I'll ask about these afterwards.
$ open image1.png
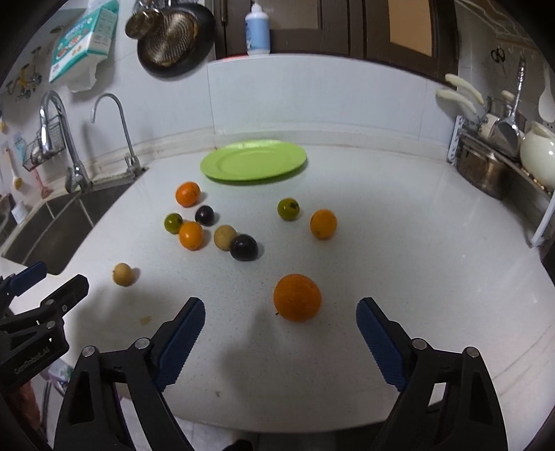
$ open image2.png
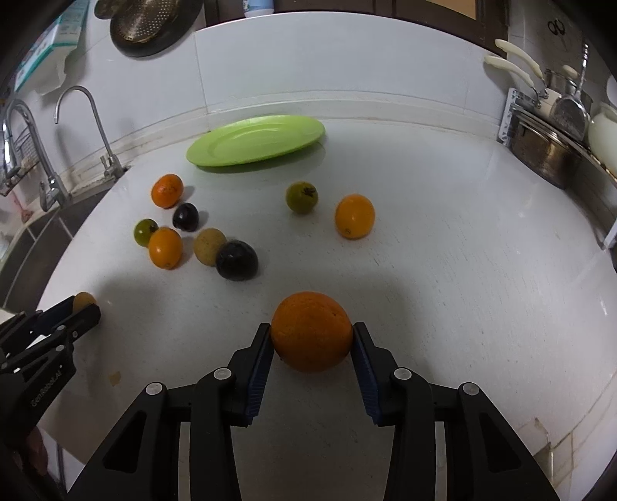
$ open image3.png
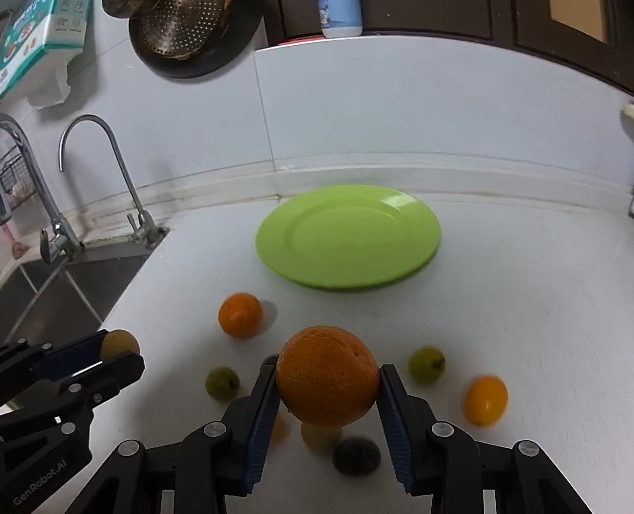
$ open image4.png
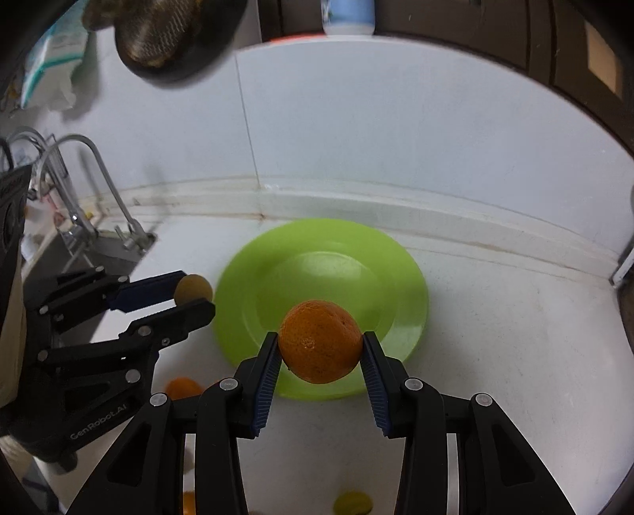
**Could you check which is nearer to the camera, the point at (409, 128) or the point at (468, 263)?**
the point at (409, 128)

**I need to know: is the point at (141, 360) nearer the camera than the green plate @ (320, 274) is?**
yes

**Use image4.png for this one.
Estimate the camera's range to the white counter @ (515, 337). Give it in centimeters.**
20.0 cm

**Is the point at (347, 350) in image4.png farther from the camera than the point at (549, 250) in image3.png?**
no

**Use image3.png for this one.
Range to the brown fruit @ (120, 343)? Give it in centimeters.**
13.5 cm

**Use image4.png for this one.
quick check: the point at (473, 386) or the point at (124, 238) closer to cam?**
the point at (473, 386)

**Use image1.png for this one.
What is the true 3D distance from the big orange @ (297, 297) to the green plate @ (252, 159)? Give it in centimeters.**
35.4 cm

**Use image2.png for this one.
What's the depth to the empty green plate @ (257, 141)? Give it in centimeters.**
33.3 cm

